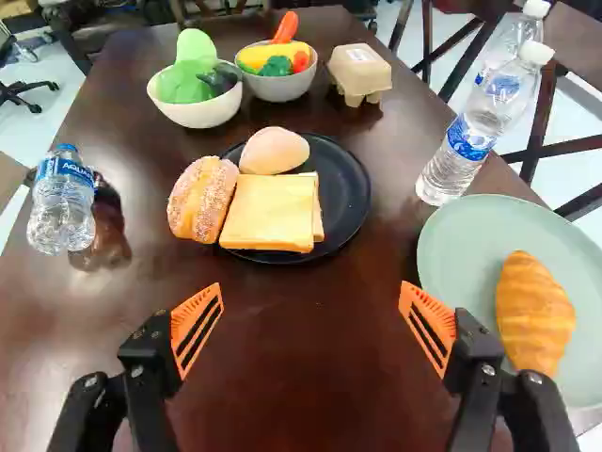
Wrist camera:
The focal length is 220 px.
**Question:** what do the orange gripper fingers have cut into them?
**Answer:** they have long dark slots running along them.

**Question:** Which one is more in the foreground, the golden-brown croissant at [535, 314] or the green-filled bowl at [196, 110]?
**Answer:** the golden-brown croissant

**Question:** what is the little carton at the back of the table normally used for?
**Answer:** holding eggs

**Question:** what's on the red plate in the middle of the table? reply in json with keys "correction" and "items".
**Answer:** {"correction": "the plate in the middle is black, not red", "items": ["bread roll", "sandwich-like stack with a yellow slice on top", "sugary-looking bun"]}

